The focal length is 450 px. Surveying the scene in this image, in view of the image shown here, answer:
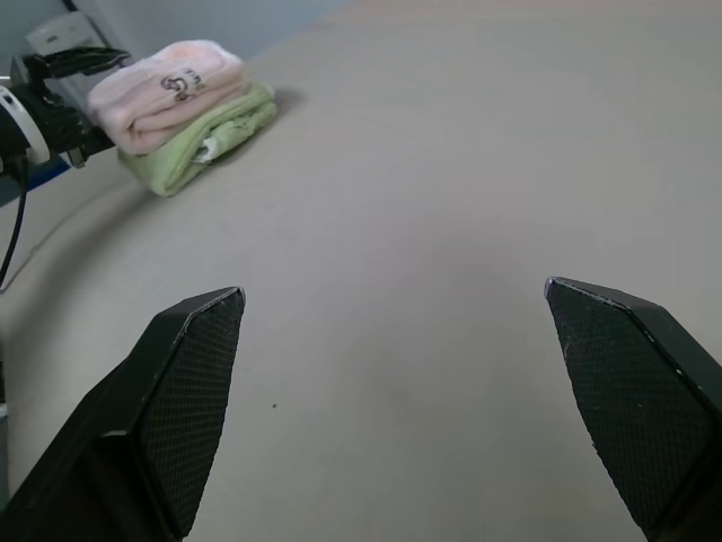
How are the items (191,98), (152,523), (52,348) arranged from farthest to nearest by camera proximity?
(191,98), (52,348), (152,523)

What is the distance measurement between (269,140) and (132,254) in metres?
0.184

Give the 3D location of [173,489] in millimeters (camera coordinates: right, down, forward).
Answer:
(-27, 32, 64)

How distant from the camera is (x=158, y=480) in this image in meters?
0.061

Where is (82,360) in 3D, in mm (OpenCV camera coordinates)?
(-194, 65, 313)

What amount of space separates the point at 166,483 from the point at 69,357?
1.048 feet

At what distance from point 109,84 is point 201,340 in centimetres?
47.1

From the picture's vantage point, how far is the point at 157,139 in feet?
1.499

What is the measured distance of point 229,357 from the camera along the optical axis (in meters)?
0.092

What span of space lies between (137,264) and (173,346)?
35.9cm

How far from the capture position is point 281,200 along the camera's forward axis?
0.373 metres

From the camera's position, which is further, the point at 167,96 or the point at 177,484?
the point at 167,96

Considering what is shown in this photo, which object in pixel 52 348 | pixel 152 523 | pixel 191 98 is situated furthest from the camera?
pixel 191 98

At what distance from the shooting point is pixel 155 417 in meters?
0.060

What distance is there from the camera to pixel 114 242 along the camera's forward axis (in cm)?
43.6

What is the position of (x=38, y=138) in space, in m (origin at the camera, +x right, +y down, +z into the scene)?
(-0.282, -0.118, 0.390)

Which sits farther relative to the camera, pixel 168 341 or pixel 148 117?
pixel 148 117

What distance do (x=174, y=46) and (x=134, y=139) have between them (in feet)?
0.421

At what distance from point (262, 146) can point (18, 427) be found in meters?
0.326

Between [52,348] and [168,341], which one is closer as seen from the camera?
[168,341]

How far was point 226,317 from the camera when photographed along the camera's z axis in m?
0.091

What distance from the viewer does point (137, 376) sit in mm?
63

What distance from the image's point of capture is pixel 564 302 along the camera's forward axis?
0.094 metres
